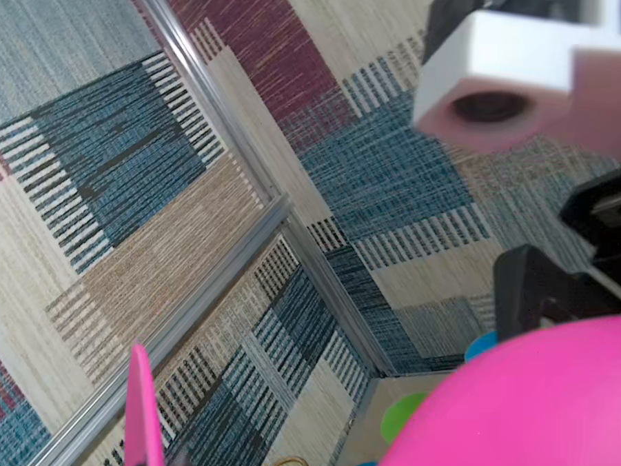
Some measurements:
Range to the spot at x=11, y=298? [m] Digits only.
0.482

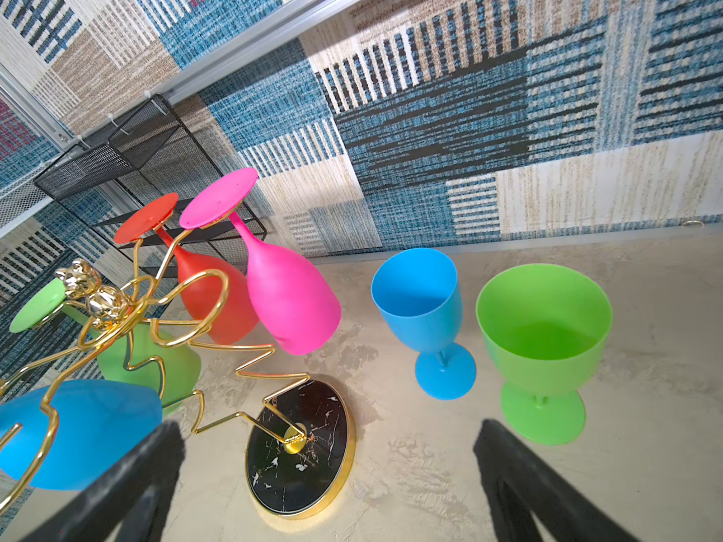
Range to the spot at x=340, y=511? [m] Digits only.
0.348

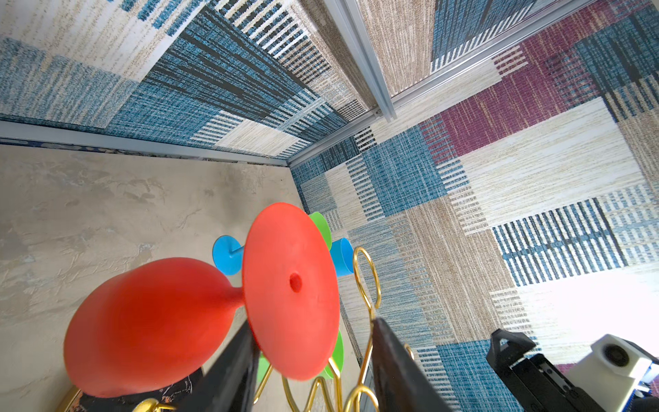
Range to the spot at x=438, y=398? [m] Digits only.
0.061

